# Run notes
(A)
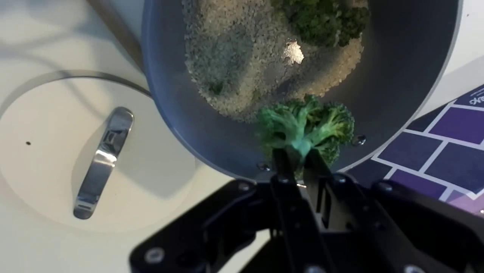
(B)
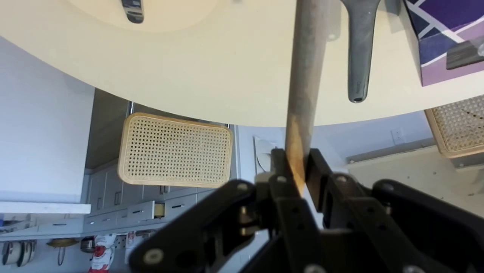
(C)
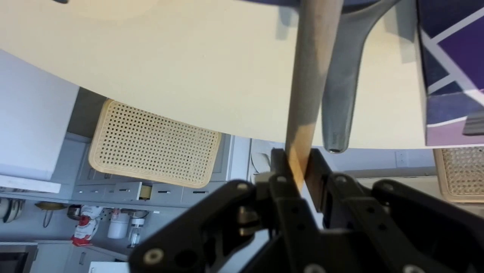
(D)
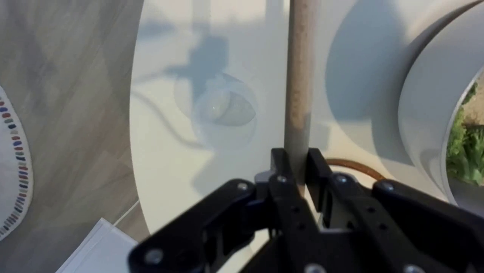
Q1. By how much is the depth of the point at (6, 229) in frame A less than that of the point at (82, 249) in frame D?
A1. 89 centimetres

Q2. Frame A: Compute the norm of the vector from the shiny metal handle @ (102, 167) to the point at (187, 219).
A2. about 24 centimetres

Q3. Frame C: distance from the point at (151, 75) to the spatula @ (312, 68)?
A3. about 38 centimetres

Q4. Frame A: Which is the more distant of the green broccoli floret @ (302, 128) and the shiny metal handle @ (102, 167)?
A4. the shiny metal handle

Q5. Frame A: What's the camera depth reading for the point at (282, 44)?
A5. about 27 centimetres

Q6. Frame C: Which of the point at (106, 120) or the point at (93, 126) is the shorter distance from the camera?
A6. the point at (106, 120)

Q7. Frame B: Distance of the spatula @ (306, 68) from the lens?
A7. about 13 centimetres

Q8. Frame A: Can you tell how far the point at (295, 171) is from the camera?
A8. about 16 centimetres

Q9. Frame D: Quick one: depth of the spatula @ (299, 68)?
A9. about 14 centimetres

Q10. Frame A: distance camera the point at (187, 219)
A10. about 10 centimetres

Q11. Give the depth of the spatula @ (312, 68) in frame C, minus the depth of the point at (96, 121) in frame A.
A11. -16 centimetres

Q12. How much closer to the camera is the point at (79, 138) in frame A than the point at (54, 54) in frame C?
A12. 12 centimetres

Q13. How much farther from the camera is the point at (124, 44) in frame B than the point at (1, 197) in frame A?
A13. 12 centimetres

